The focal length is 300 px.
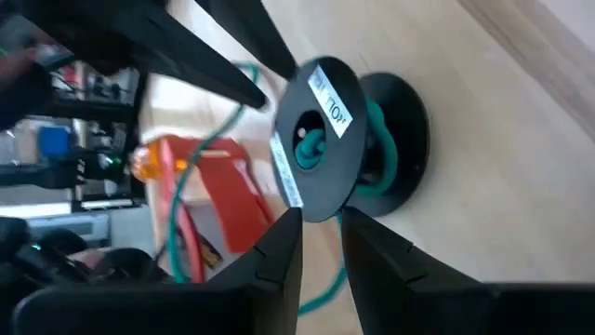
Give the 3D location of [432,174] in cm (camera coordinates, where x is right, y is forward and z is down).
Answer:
(5.6, 12.3, 0.4)

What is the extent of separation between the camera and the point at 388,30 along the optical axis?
5.52 inches

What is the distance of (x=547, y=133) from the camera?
0.093 m

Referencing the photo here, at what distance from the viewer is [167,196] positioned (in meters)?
0.221

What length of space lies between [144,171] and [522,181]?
0.372m

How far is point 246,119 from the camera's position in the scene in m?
0.252

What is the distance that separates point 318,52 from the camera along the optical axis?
7.11 inches

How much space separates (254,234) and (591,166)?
0.547ft

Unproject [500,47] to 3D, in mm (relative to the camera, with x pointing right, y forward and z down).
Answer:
(71, 103, -40)

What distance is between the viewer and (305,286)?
7.52 inches

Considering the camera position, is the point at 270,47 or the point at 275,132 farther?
the point at 275,132

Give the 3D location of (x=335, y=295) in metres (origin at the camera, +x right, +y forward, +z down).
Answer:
(0.022, 0.169, 0.073)

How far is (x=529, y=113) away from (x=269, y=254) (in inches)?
3.71

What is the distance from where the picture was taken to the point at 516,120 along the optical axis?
10.0 centimetres

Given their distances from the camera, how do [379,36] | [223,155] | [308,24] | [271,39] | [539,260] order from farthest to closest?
[223,155]
[308,24]
[379,36]
[271,39]
[539,260]

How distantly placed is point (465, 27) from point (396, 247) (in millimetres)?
92

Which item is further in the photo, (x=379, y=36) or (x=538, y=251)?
(x=379, y=36)

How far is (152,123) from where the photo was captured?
1.762 feet

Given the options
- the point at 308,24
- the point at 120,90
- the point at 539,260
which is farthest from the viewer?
the point at 120,90

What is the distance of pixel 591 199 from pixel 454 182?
0.127 ft

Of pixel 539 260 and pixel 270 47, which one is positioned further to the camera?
pixel 270 47

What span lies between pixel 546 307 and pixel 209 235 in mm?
184

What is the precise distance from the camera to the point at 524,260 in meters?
0.098
